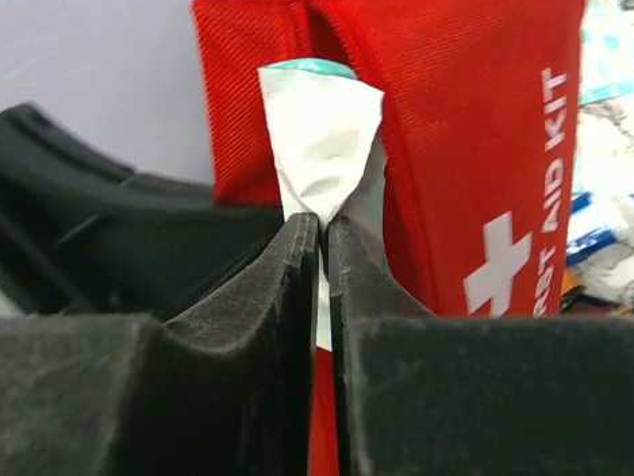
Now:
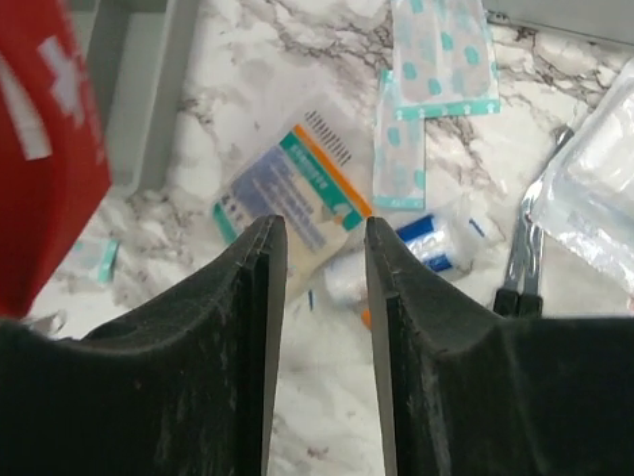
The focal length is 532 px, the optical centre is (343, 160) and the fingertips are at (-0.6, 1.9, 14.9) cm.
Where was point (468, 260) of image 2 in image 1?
out of view
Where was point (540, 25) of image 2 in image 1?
out of view
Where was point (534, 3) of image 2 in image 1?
out of view
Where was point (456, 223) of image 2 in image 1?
[616, 200]
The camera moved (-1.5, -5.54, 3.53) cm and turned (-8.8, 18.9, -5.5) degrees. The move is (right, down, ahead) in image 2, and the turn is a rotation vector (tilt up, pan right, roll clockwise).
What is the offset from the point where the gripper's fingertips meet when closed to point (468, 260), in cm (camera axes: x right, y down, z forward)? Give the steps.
Match in image 1: out of view, so can't triangulate
Depth ≈ 30.9 cm
Right of the camera = (x - centre x) × depth / focal length = (468 - 343) × 30.9 / 532 = 7.3 cm
Down from the camera = (y - centre y) × depth / focal length = (260 - 160) × 30.9 / 532 = 5.8 cm
From the fingertips = (right, down, depth) - fingertips = (7.3, 5.8, 30.9) - (-0.6, 1.9, 14.9) = (7.9, 3.9, 16.0) cm
If I closed now, would that point be between the fingertips? no
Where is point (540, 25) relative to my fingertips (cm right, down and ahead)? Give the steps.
Match in image 1: out of view, so can't triangulate
Depth ≈ 31.3 cm
Right of the camera = (x - centre x) × depth / focal length = (540 - 343) × 31.3 / 532 = 11.6 cm
Down from the camera = (y - centre y) × depth / focal length = (25 - 160) × 31.3 / 532 = -7.9 cm
From the fingertips = (right, down, depth) - fingertips = (11.6, -7.9, 31.3) - (-0.6, 1.9, 14.9) = (12.2, -9.8, 16.4) cm
If I closed now, would that point be between the fingertips? no
